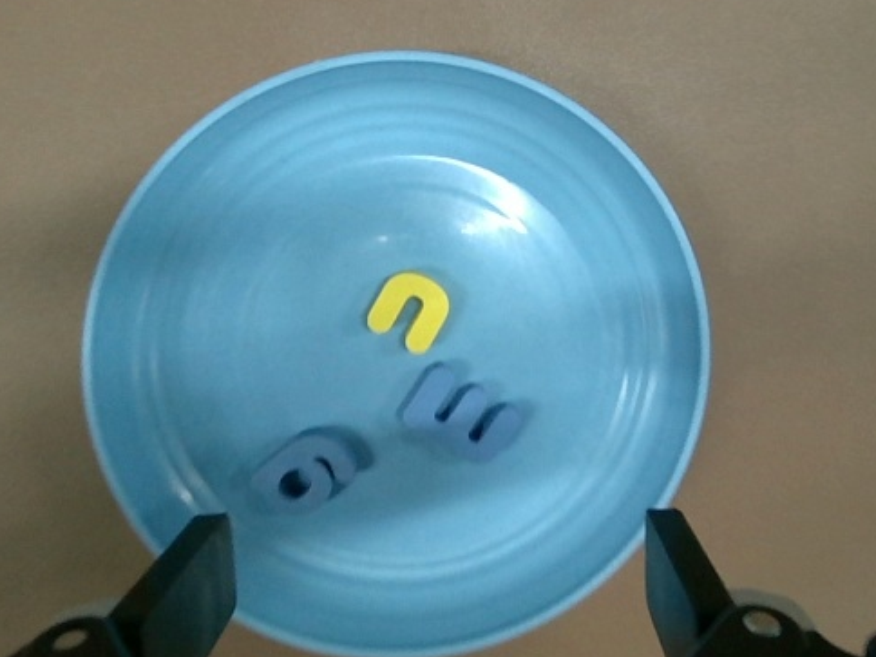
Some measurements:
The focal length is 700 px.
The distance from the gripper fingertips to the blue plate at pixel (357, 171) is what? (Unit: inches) 4.7 inches
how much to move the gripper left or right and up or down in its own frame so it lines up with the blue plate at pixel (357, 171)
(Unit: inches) left by 1.2 inches, then up by 3.2 inches
